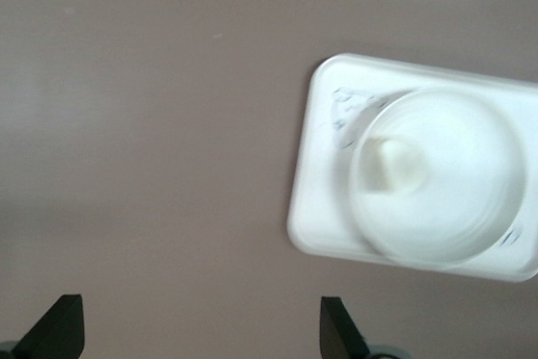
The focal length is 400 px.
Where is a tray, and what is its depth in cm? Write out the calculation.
Position in the image: (321, 225)
Endpoints: (415, 267), (444, 70)
Apparent size = sqrt((444 - 415)^2 + (267 - 70)^2) = 199 px
True size: about 22.6 cm
Distance = focal length * true size / apparent size = 400 * 22.6 / 199 = 45.4 cm
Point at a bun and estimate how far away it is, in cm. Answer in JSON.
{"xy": [395, 165], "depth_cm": 41.3}
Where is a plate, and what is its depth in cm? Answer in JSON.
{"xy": [474, 194], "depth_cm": 45.8}
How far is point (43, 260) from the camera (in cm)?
45.1
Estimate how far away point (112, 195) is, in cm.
44.8
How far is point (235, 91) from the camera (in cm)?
44.4
